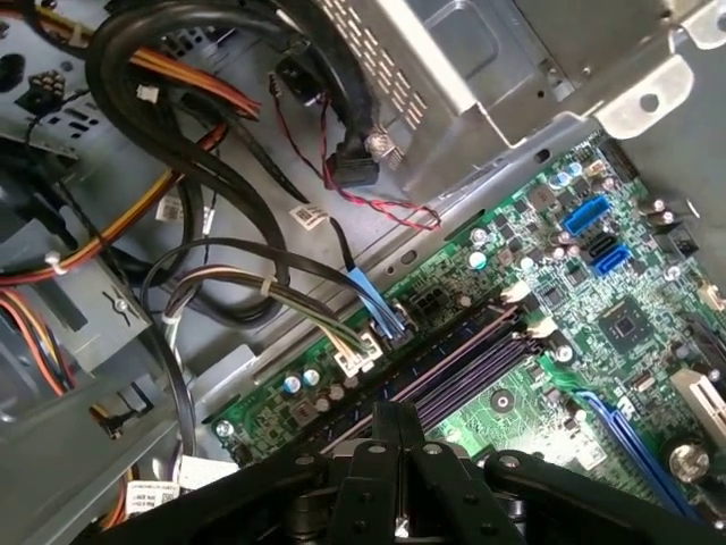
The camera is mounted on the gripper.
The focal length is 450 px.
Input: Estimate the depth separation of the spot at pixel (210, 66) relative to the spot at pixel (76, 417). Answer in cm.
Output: 6.8 cm
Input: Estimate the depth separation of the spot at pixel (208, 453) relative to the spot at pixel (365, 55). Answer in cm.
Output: 11.1 cm
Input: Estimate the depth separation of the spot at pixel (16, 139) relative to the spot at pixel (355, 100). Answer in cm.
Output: 3.7 cm
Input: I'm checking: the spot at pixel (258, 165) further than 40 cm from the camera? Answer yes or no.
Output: No
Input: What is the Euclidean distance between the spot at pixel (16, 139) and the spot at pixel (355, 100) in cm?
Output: 14.0 cm
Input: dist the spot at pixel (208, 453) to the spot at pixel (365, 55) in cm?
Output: 20.7 cm
